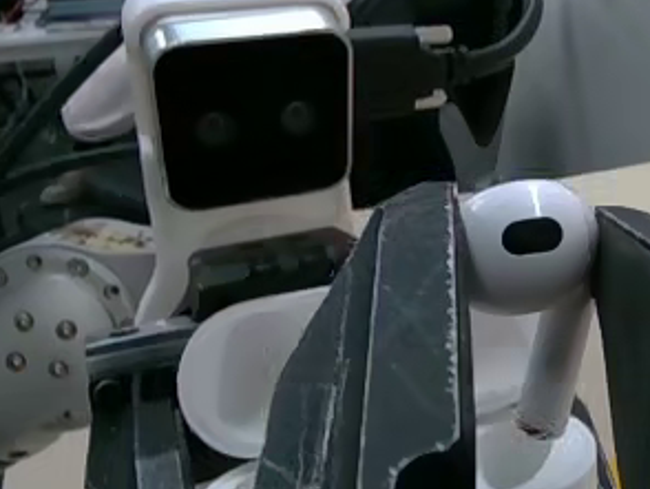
Question: Let me check the distance from pixel 29,394 to pixel 1,341. Use millimeters. Digits only.
Answer: 18

Question: what depth is pixel 538,271 at
Use millimeters. Digits only.
Answer: 93

Question: What's the 3D distance pixel 257,32 to pixel 538,271, in millimeters? Digits only.
Answer: 101

Question: I need to know: is pixel 58,377 over 400 mm from the camera? Yes or no?
Answer: no

Question: What's the camera depth reading for pixel 328,251, in millimeters? Digits only.
Answer: 192

Question: Which sits closer to the camera, pixel 29,394 or pixel 257,32, in this frame?
Answer: pixel 257,32

Question: I need to know if pixel 171,213 is closer than 120 mm to the camera. Yes or no?
Answer: no

